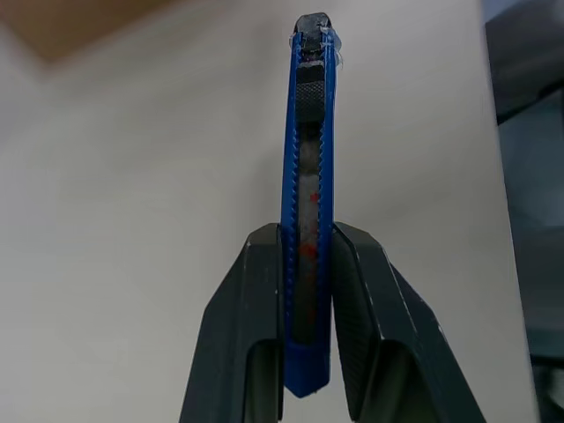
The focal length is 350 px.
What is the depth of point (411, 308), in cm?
6.4
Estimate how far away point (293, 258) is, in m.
0.088
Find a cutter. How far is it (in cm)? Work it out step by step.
Pixel: (309, 175)
Edge pixels: (281, 204), (332, 206)
Size in pixels = sqrt((332 - 281)^2 + (206 - 204)^2) = 51 px
Physical size: about 1.4 cm
Depth = focal length * physical size / size in pixels = 350 * 1.4 / 51 = 9.6 cm
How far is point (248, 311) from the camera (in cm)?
6.3
